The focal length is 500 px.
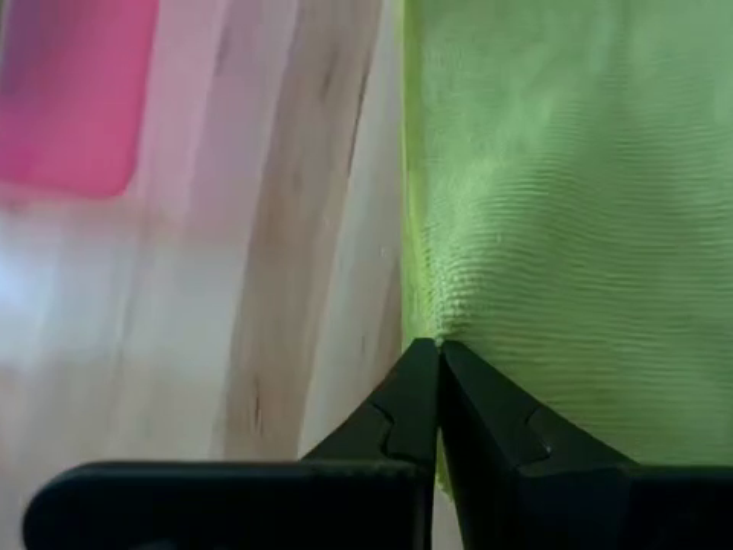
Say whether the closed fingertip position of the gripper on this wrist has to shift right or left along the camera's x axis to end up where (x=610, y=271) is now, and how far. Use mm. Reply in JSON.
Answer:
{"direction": "right", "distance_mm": 46}

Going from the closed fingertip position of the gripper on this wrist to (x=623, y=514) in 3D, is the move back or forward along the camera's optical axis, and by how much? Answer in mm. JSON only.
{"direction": "back", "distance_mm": 72}

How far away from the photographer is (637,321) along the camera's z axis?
0.121 m

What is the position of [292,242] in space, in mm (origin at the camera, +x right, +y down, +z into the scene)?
(-29, -13, 202)

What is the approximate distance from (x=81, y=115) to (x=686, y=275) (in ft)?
0.803

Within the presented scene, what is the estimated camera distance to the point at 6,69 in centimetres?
20.1

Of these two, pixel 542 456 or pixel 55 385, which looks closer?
pixel 542 456

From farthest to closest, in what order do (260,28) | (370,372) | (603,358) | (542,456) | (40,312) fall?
(40,312), (260,28), (370,372), (603,358), (542,456)

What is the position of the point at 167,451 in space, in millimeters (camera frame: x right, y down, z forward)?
(-87, 78, 222)

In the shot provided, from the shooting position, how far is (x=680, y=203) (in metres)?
0.125

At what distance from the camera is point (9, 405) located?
28.2cm

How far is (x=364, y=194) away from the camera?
0.188m

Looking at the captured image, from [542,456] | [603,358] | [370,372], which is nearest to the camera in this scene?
[542,456]

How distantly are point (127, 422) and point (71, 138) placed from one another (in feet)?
0.428

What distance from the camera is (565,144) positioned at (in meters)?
0.134

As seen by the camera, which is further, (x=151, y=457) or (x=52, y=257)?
(x=52, y=257)

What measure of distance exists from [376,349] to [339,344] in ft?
0.051

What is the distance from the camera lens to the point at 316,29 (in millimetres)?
208

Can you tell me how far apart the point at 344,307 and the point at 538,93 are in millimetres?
99

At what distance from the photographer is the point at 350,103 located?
0.196 metres

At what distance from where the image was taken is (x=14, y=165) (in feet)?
0.703

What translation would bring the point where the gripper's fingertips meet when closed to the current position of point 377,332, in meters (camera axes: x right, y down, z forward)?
(-0.013, 0.001, 0.071)

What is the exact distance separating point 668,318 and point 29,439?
304 millimetres

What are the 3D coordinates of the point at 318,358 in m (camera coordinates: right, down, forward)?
(-0.018, 0.032, 0.190)

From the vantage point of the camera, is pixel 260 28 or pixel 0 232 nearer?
pixel 260 28

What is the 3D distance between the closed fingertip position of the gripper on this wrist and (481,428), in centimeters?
3.8
